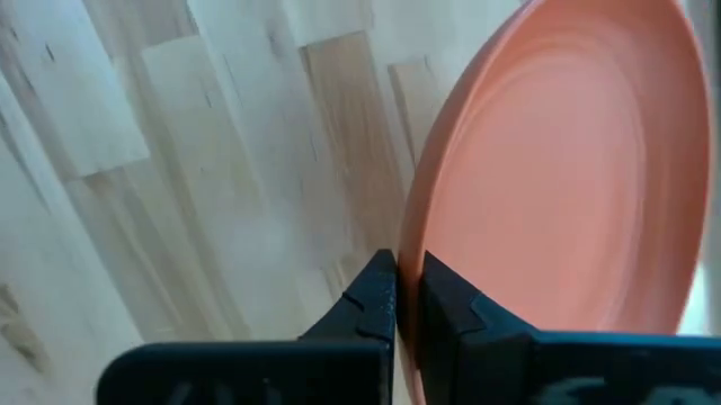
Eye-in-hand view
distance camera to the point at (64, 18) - 16.7 centimetres
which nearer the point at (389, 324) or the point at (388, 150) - the point at (389, 324)
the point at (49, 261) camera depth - 18.3 centimetres
